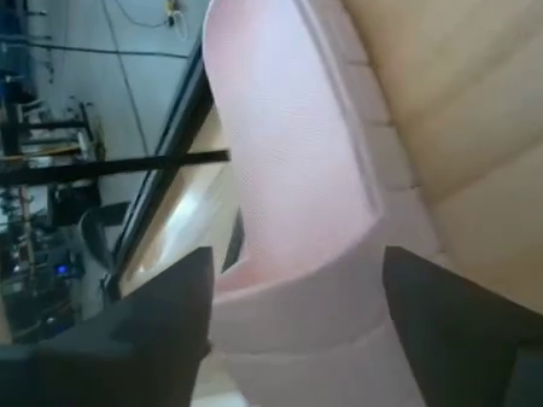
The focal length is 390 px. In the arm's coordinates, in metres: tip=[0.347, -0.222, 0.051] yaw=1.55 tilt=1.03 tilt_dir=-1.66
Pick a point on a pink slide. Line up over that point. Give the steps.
Pink slide: at (309, 346)
Going straight down, the gripper lands at: (383, 236)
Error right in the image ≈ -0.010 m
Error up in the image ≈ -0.040 m
Image right, in the arm's axes = (cos(yaw), sin(yaw)) = (cos(1.55), sin(1.55)) = (0.021, 1.000)
Image up, in the arm's axes = (-sin(yaw), cos(yaw)) = (-1.000, 0.021)
Move = error right * image right + error up * image up = -0.010 * (0.021, 1.000) + (-0.040) * (-1.000, 0.021) = (0.040, -0.011) m
New position = tip + move = (0.347, -0.222) + (0.040, -0.011) = (0.387, -0.233) m
Length of the move = sqrt(0.040^2 + (-0.011)^2) = 0.041 m
Lined up before moving (within 0.02 m)? 0.041 >= 0.02, so no
